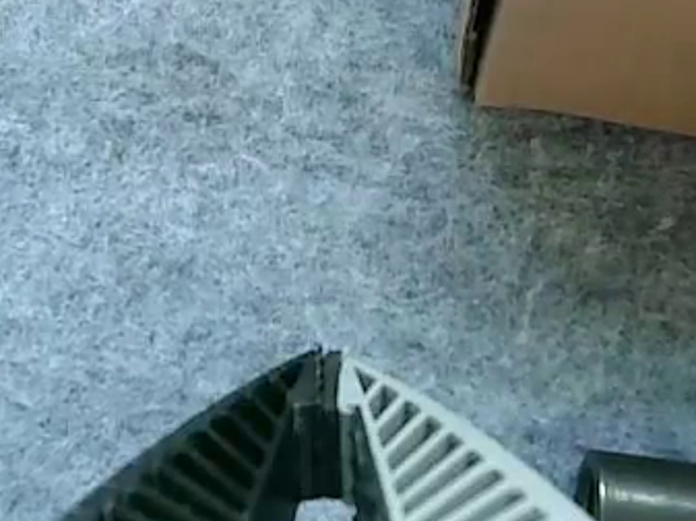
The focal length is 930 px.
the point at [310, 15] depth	164 millimetres.
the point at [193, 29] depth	164 millimetres.
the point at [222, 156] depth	160 millimetres.
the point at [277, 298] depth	153 millimetres.
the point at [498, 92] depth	151 millimetres.
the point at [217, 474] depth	102 millimetres.
